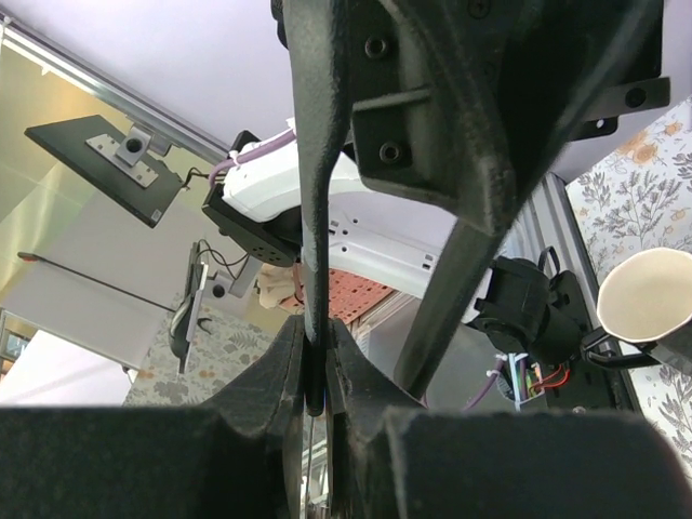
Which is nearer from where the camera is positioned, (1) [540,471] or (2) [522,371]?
(1) [540,471]

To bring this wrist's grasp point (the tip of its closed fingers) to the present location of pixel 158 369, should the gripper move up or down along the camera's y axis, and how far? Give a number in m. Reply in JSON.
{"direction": "down", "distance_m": 0.467}

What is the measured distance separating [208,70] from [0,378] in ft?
8.85

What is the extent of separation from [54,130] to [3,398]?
247.3 centimetres

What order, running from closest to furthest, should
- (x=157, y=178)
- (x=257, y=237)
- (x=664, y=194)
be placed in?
(x=257, y=237), (x=664, y=194), (x=157, y=178)

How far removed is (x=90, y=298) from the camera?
201.7 cm

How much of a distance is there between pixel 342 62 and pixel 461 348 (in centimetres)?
69.7

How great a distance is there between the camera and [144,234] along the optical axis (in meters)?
2.28

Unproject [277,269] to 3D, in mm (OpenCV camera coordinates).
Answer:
(-146, 22, 978)

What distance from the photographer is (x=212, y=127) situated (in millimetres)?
758

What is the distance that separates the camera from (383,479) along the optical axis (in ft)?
0.11

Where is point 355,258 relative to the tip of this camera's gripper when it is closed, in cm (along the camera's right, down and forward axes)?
(1.9, -2.0, 35.8)

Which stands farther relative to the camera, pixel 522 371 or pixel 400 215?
pixel 400 215

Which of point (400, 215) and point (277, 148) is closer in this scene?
point (277, 148)

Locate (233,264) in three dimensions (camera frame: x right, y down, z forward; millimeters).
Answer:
(-212, 9, 865)

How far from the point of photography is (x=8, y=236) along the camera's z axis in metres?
3.28

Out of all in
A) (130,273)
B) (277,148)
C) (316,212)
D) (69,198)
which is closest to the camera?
(316,212)

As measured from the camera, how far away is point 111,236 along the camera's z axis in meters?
2.20

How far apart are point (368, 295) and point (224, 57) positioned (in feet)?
1.80

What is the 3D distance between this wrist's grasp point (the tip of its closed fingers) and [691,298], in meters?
0.33

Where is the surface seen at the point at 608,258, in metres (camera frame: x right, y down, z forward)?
(0.313, 0.000, 0.577)

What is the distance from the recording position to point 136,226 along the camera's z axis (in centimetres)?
228.6

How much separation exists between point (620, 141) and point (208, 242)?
692 mm

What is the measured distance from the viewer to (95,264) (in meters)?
2.10

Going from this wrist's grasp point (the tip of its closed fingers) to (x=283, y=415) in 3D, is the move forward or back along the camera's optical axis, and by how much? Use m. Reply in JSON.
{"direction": "back", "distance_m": 0.081}

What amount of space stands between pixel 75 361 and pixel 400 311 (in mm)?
2365

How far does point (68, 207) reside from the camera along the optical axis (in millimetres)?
3074
